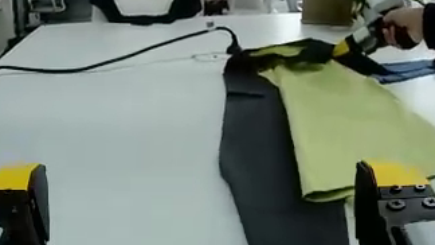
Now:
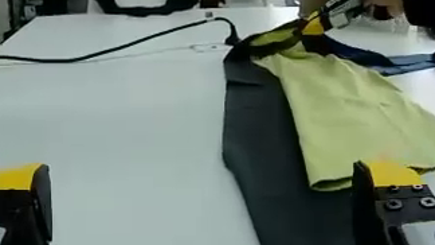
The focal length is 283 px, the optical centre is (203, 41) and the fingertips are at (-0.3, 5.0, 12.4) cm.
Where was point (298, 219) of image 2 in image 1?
[289, 229]
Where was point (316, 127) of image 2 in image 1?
[312, 137]
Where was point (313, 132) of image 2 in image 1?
[309, 143]
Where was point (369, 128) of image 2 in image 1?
[366, 138]
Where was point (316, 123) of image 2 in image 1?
[312, 133]
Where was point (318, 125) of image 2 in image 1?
[315, 136]
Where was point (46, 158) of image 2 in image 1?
[44, 160]
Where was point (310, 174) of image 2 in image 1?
[304, 185]
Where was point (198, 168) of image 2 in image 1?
[193, 180]
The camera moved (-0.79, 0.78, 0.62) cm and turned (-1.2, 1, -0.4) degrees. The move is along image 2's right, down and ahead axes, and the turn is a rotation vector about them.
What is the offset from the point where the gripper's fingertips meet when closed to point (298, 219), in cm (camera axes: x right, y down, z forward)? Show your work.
Same point in image 1: (289, 229)
Lens distortion: noticeable, but triangulation still works here
Without the rotation = (289, 229) rotated by (1.2, -1, 0.4) degrees = (281, 220)
Parallax in x = 281 - 298 = -17 px
Pixels from centre = 281 - 203 = 78 px
Depth = (focal length × move right - pixels from centre × move ahead) / parallax = (283 × (-0.79) - 78 × 0.62) / (-17) = (-223.57 - 48.36) / (-17) = -271.93 / (-17) = 16.0 cm
Right of the camera ≈ 6.6 cm
Down from the camera ≈ 12.3 cm
From the fingertips = (right, down, depth) - fingertips = (6.6, 12.3, 16.0) - (-0.3, 5.0, 12.4) = (6.9, 7.3, 3.6) cm
Between the fingers? no
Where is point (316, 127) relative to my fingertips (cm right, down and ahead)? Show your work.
Same point in image 1: (312, 137)
Lens distortion: noticeable, but triangulation still works here
Without the rotation = (312, 137) rotated by (1.2, -1, 0.4) degrees = (305, 131)
Parallax in x = 305 - 316 = -11 px
Pixels from centre = 305 - 203 = 102 px
Depth = (focal length × move right - pixels from centre × move ahead) / parallax = (283 × (-0.79) - 102 × 0.62) / (-11) = (-223.57 - 63.24) / (-11) = -286.81 / (-11) = 26.1 cm
Right of the camera ≈ 11.4 cm
Down from the camera ≈ 8.6 cm
From the fingertips = (right, down, depth) - fingertips = (11.4, 8.6, 26.1) - (-0.3, 5.0, 12.4) = (11.7, 3.6, 13.7) cm
Between the fingers? no
